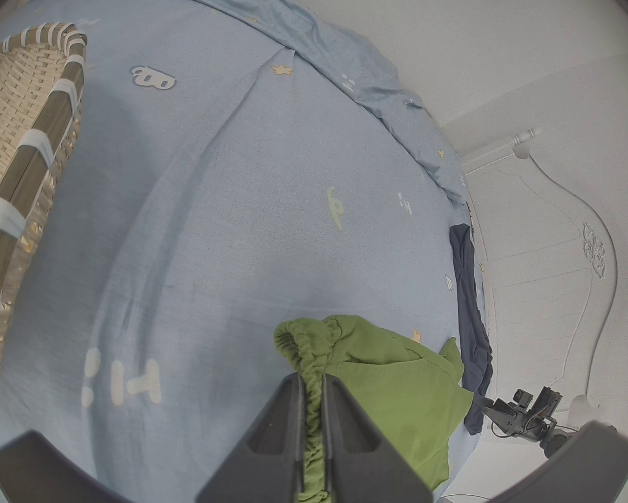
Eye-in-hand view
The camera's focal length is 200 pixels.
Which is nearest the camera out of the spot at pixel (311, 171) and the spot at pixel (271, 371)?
spot at pixel (271, 371)
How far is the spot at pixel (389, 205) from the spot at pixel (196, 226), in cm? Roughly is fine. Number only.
28
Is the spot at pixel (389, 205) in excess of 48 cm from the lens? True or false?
false
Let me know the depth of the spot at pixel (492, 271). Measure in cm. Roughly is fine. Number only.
74
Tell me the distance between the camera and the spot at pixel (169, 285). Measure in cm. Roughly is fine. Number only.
11
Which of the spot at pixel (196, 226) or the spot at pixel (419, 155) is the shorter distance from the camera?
spot at pixel (196, 226)
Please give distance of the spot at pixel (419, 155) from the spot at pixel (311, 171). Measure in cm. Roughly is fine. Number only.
46
